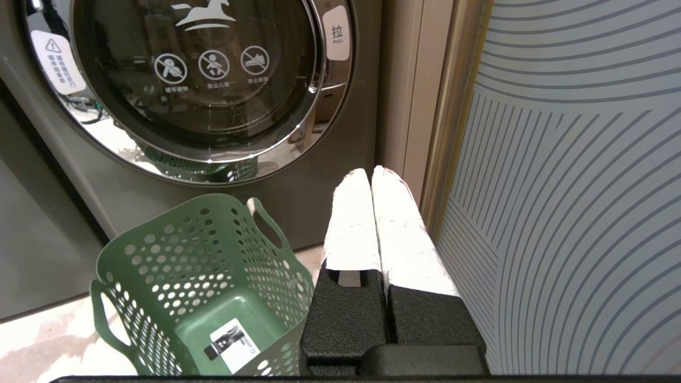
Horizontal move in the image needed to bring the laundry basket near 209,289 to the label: left.
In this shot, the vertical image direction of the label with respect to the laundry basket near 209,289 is up.
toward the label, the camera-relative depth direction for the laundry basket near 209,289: closer
